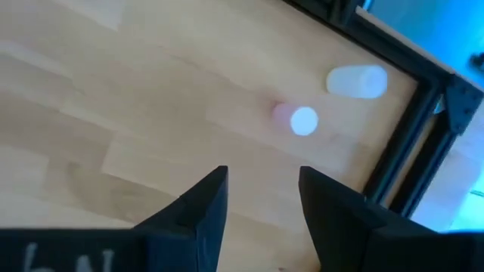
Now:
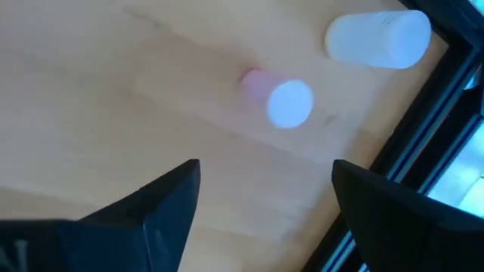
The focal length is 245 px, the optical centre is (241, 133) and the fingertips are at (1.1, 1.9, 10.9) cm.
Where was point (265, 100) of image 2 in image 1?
[286, 122]
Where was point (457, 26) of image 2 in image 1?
[419, 71]
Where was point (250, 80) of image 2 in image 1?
[277, 109]
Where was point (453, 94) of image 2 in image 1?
[425, 117]
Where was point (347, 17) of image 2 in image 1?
[340, 68]
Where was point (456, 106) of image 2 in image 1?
[432, 126]
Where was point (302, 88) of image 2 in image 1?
[309, 111]
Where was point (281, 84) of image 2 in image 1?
[297, 110]
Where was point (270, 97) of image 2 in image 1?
[290, 118]
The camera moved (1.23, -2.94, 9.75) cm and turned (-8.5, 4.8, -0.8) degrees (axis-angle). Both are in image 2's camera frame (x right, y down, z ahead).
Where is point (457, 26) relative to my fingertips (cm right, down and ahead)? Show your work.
In image 1: (419, 71)
Lens distortion: small
With the camera's turn undone = (419, 71) rotated by (8.5, -4.8, 0.8) degrees = (398, 38)
Shift in x = 398 - 457 = -59 px
Pixels from centre = 398 - 241 = 157 px
Depth = (focal length * move right - pixels from centre * move ahead) / shift = (245 * 1.23 - 157 * 9.75) / (-59) = (301.35 - 1530.75) / (-59) = -1229.4 / (-59) = 20.8 cm
Right of the camera: about 18.8 cm
Down from the camera: about -9.3 cm
From the fingertips = (right, down, depth) - fingertips = (18.8, -9.3, 20.8) - (1.1, 1.9, 10.9) = (17.7, -11.2, 9.9) cm
Would the fingertips close on that exact spot? no
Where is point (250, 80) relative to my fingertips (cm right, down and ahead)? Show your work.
In image 1: (277, 109)
Lens distortion: small
With the camera's turn undone = (277, 109) rotated by (8.5, -4.8, 0.8) degrees = (257, 72)
Shift in y = 72 - 80 = -8 px, too small to triangulate
Estimated depth: about 17.6 cm
Right of the camera = (x - centre x) * depth / focal length = (250 - 241) * 17.6 / 245 = 0.6 cm
Down from the camera = (y - centre y) * depth / focal length = (80 - 133) * 17.6 / 245 = -3.8 cm
From the fingertips = (right, down, depth) - fingertips = (0.6, -3.8, 17.6) - (1.1, 1.9, 10.9) = (-0.5, -5.7, 6.7) cm
Would the fingertips close on that exact spot? no
